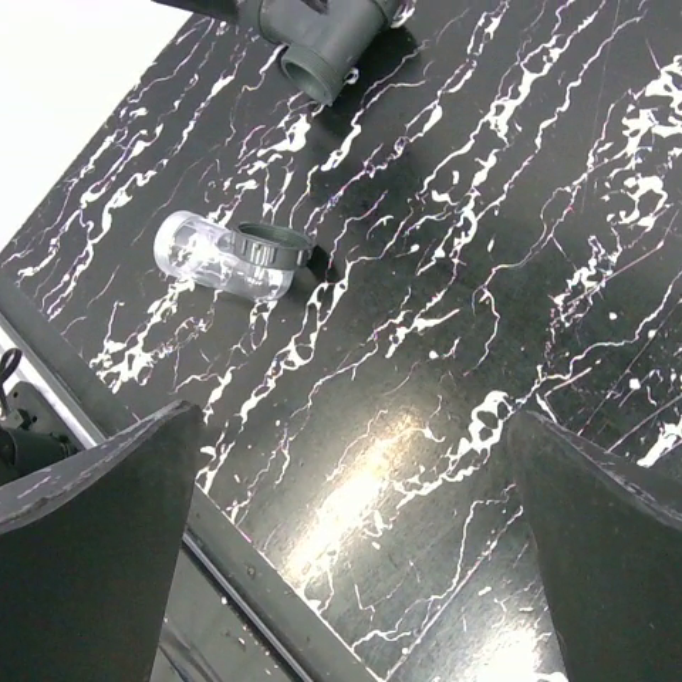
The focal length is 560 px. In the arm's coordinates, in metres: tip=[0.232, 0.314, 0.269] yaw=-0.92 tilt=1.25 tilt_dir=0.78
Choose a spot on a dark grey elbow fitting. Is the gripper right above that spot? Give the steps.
Dark grey elbow fitting: pixel (326, 41)
Spot straight below the gripper: (487, 498)
Gap right in the image ≈ -0.093 m
Gap up in the image ≈ 0.374 m
Image right, in the arm's axes = (cos(yaw), sin(yaw)) = (cos(-0.92), sin(-0.92)) = (0.606, -0.796)
Image up, in the arm's axes = (-sin(yaw), cos(yaw)) = (0.796, 0.606)
Move = gap right × image right + gap up × image up = -0.093 × (0.606, -0.796) + 0.374 × (0.796, 0.606) = (0.241, 0.301) m
Target = tip + move = (0.232, 0.314) + (0.241, 0.301) = (0.473, 0.615) m
Length of the move = √(0.241² + 0.301²) = 0.386 m
Lined up (within 0.02 m)? 0.386 ≥ 0.02, so no
